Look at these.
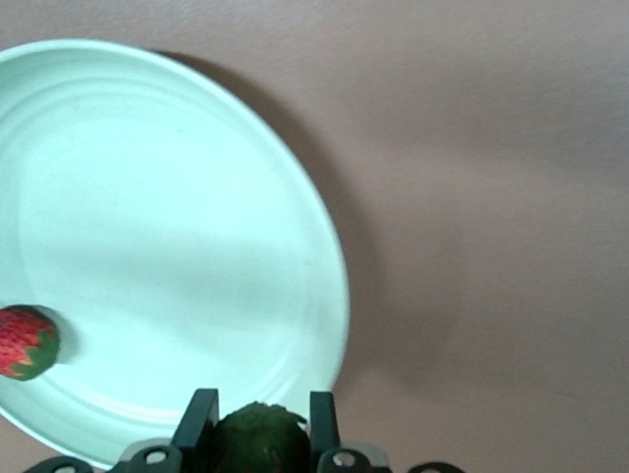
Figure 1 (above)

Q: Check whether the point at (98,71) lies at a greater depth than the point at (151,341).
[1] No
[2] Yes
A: [1]
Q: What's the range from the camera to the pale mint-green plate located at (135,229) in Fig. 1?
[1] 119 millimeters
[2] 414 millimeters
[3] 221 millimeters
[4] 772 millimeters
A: [3]
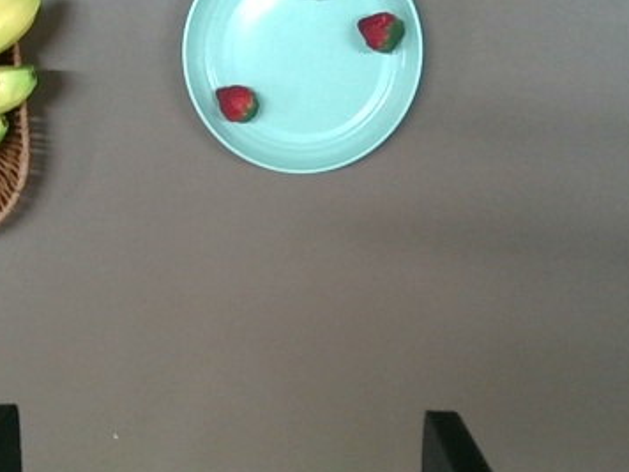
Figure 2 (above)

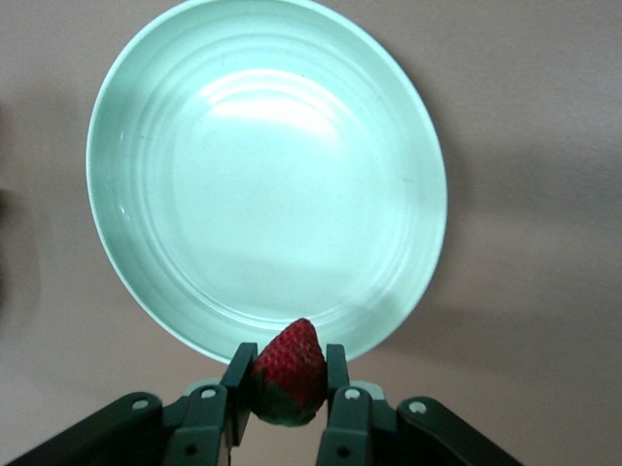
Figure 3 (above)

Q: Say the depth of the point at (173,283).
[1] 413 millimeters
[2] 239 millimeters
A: [2]
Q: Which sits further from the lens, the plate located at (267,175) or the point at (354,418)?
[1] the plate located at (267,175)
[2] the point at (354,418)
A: [1]
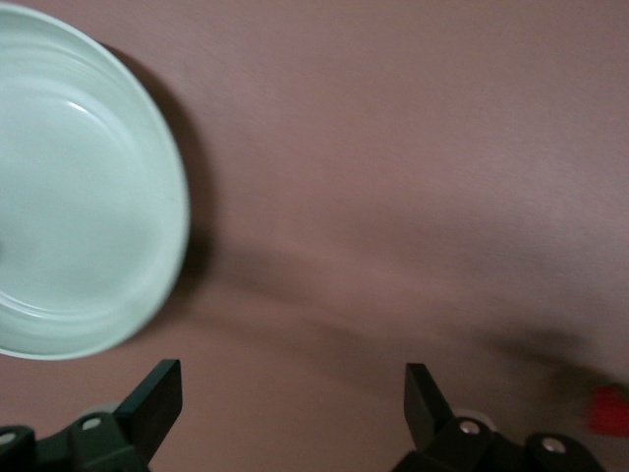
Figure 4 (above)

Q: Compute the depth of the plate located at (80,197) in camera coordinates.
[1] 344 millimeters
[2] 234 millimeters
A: [2]
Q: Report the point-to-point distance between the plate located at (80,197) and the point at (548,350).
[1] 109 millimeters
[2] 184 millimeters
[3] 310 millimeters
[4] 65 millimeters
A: [3]
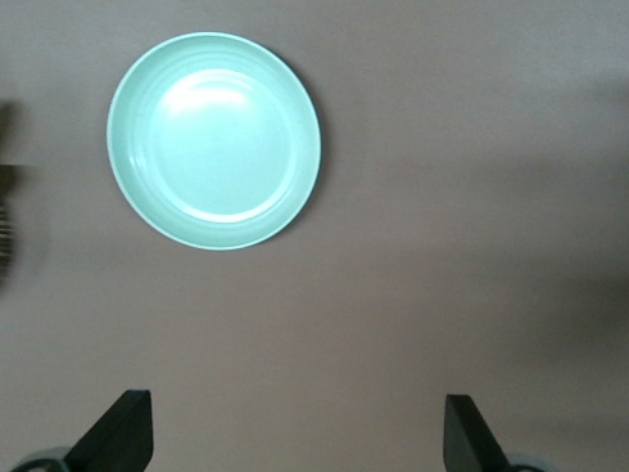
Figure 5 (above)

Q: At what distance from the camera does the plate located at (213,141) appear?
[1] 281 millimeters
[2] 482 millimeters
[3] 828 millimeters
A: [2]
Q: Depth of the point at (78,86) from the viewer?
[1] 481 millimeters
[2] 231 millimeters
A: [1]
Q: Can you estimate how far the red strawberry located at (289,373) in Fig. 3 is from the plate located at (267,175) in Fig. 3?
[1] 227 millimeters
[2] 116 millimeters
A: [2]
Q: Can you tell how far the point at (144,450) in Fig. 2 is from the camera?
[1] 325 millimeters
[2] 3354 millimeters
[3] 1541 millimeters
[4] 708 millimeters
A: [4]
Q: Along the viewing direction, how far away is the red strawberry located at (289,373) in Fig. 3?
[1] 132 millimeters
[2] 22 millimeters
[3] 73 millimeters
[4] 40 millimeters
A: [1]
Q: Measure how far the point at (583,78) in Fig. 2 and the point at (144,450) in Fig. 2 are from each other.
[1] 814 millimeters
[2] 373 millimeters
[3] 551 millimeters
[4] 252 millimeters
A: [3]
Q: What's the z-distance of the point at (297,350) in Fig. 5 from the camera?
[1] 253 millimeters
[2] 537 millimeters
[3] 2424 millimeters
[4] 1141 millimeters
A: [2]
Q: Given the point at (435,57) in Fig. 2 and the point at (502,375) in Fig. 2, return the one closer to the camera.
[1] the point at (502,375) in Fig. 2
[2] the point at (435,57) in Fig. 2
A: [2]
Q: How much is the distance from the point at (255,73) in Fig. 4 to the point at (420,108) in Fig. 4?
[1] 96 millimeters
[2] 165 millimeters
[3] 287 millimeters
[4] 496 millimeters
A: [1]
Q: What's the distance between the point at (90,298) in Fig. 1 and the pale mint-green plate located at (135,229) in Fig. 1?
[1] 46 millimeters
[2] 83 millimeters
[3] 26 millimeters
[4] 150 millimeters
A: [1]
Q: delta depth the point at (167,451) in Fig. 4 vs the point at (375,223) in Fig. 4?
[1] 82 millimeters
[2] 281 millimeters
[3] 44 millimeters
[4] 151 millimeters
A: [3]
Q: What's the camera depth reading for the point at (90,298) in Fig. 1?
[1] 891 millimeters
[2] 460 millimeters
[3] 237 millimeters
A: [3]
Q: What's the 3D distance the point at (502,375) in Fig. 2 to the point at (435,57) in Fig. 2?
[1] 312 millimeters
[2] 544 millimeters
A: [1]
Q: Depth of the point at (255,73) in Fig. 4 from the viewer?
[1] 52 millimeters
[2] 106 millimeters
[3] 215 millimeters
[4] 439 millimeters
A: [3]
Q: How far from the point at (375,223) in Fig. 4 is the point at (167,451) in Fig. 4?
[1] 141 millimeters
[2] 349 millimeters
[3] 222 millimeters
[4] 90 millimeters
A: [3]
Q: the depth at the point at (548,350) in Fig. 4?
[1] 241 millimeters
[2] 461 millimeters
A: [1]
